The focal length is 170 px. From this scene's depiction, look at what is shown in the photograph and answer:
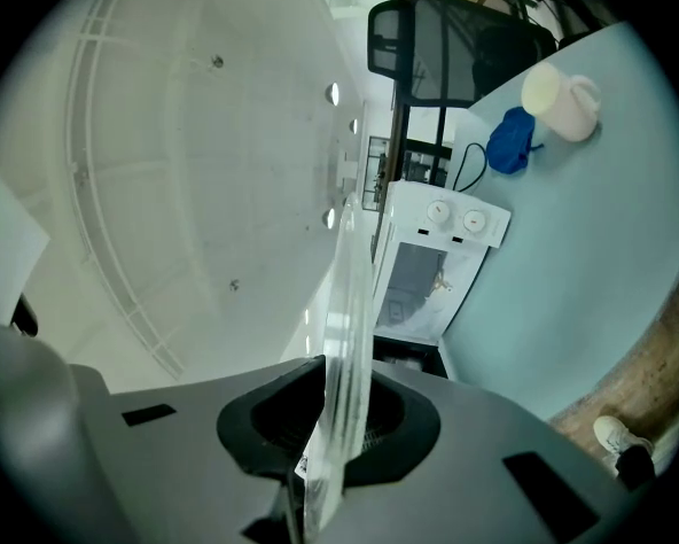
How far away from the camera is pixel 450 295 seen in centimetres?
42.3

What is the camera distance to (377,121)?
4.193m

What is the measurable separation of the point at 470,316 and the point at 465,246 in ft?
0.585

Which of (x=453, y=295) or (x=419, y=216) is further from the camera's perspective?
(x=453, y=295)

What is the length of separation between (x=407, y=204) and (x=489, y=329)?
314 mm

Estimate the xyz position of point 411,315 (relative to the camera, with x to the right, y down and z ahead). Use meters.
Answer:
(0.265, 0.158, 0.604)

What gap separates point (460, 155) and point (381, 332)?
0.672 metres

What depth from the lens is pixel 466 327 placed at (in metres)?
0.375

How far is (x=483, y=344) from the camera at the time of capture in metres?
0.299

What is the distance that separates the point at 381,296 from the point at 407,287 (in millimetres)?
303

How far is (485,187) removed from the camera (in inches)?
14.20

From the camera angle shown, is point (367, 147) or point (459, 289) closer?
point (459, 289)

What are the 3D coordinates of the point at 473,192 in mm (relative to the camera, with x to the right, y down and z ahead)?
(402, -240, 422)

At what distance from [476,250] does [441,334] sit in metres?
0.273

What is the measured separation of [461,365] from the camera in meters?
0.351

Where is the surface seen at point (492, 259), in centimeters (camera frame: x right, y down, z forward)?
(34.7, -2.8, 32.0)

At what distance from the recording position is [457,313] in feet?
1.400

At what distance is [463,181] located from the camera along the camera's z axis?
46.4 centimetres

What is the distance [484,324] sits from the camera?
1.022 feet

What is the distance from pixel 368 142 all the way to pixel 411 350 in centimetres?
629.3

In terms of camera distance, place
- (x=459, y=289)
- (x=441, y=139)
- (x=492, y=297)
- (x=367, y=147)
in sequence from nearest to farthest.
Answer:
1. (x=492, y=297)
2. (x=459, y=289)
3. (x=441, y=139)
4. (x=367, y=147)

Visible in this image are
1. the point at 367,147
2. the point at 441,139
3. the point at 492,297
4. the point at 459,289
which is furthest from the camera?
the point at 367,147
